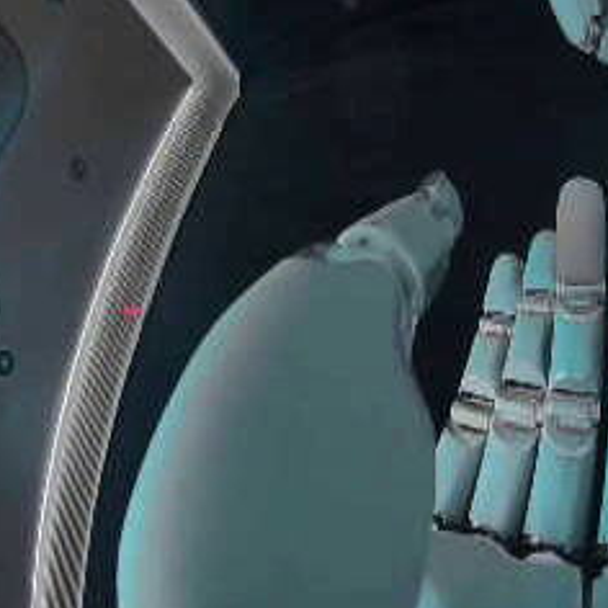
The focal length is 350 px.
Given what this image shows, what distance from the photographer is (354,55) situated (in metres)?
1.265

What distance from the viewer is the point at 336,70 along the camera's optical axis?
128.9 cm

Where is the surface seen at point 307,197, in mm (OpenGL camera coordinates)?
(7, 268, -1082)

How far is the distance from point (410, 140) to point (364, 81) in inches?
14.57

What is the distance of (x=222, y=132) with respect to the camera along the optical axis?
1663 millimetres

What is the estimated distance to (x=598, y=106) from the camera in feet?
1.946

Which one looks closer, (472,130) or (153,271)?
(472,130)

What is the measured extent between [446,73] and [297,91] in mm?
668

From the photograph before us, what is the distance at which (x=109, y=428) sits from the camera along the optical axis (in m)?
1.273

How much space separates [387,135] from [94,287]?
3.960 ft

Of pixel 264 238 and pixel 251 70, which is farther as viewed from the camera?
pixel 251 70

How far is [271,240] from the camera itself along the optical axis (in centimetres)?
110.4

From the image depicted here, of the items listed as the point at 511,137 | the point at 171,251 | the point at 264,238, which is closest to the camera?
the point at 511,137

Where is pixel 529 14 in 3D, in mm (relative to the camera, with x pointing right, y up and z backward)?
(681, 793, -829)

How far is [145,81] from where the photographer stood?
1482 millimetres

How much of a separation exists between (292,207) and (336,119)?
303 millimetres

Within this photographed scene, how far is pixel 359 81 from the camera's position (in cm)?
116.8

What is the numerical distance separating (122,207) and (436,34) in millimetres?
1353

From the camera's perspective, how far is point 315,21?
145.2 cm

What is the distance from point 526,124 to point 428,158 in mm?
269

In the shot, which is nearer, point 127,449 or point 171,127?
point 127,449

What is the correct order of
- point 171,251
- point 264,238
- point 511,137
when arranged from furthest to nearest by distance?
point 171,251
point 264,238
point 511,137

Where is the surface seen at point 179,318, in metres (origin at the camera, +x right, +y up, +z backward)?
(-0.461, -0.037, -1.262)
